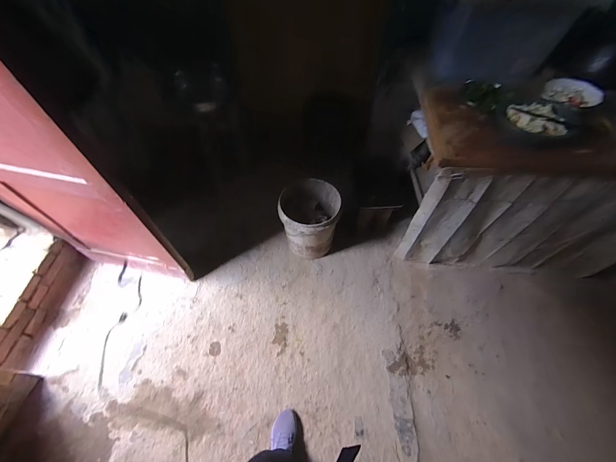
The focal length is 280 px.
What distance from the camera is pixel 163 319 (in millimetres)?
1373

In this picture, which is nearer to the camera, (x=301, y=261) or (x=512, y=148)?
(x=512, y=148)

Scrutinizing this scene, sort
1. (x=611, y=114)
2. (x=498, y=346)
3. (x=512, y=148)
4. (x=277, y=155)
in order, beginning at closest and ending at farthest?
(x=512, y=148), (x=611, y=114), (x=498, y=346), (x=277, y=155)

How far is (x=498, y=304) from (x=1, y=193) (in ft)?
7.413

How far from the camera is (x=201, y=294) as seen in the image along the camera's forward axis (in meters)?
1.439

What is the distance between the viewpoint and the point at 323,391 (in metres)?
1.197

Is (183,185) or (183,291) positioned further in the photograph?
(183,185)

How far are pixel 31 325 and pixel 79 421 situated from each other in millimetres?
513

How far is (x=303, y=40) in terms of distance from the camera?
1711mm

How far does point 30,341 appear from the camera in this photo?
129.0 cm

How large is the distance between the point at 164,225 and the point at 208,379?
0.850 m

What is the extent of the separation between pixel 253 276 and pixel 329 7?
1646mm

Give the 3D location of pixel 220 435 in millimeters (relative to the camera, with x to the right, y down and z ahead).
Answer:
(-350, 813, 1112)

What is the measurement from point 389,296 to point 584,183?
0.874 meters

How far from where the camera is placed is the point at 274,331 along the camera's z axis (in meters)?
1.337

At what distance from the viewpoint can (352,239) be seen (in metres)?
1.581

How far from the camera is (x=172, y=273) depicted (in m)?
1.439

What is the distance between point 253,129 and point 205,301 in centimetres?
109.5

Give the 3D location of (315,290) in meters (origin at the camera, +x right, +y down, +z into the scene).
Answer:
(0.039, 0.310, 1.458)

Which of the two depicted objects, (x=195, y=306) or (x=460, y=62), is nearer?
(x=460, y=62)

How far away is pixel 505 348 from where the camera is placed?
52.10 inches

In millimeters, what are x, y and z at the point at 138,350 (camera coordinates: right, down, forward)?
(-786, 555, 1292)

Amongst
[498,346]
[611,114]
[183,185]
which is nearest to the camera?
[611,114]
